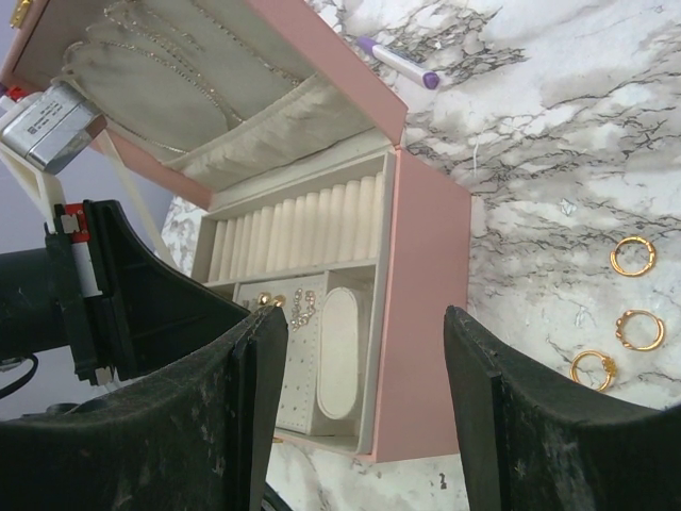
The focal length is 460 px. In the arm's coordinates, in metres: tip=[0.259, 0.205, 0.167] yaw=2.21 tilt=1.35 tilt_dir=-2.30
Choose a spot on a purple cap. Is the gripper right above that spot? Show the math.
Purple cap: pixel (365, 39)
Spot straight below the gripper: (557, 371)
Error right in the picture ≈ -0.128 m
Error up in the picture ≈ 0.328 m
Picture right, in the arm's axes = (cos(yaw), sin(yaw)) = (cos(2.21), sin(2.21)) = (-0.597, 0.803)
Picture up, in the arm's axes = (-sin(yaw), cos(yaw)) = (-0.803, -0.597)
Move = error right × picture right + error up × picture up = -0.128 × (-0.597, 0.803) + 0.328 × (-0.803, -0.597) = (-0.187, -0.299) m
Target = tip + move = (0.259, 0.205) + (-0.187, -0.299) = (0.072, -0.094) m
Length of the move = √((-0.187)² + (-0.299)²) = 0.353 m
Lined up (within 0.02 m)? 0.353 ≥ 0.02, so no
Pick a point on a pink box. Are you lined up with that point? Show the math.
Pink box: pixel (418, 270)
Spot straight below the gripper: (557, 371)
Error right in the picture ≈ -0.048 m
Error up in the picture ≈ 0.056 m
Picture right, in the arm's axes = (cos(yaw), sin(yaw)) = (cos(2.21), sin(2.21)) = (-0.597, 0.803)
Picture up, in the arm's axes = (-sin(yaw), cos(yaw)) = (-0.803, -0.597)
Move = error right × picture right + error up × picture up = -0.048 × (-0.597, 0.803) + 0.056 × (-0.803, -0.597) = (-0.016, -0.072) m
Target = tip + move = (0.259, 0.205) + (-0.016, -0.072) = (0.243, 0.133) m
Length of the move = √((-0.016)² + (-0.072)²) = 0.074 m
Lined up (within 0.02 m)? 0.074 ≥ 0.02, so no
